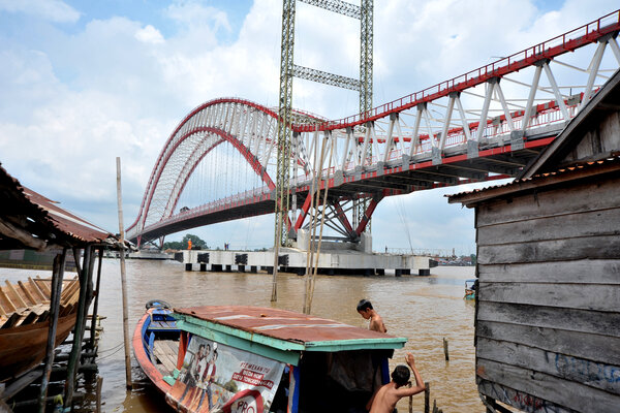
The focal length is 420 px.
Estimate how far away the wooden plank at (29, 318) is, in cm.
580.9
